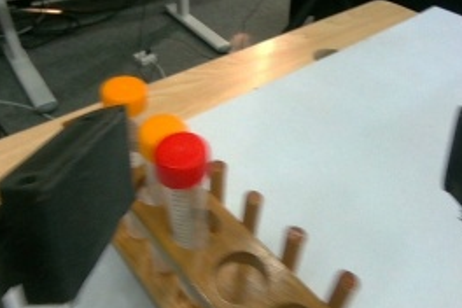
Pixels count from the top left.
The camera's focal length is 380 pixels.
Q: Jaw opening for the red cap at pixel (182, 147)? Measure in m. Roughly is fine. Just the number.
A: 0.02
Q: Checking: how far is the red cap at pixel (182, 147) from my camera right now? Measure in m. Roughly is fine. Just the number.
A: 0.14
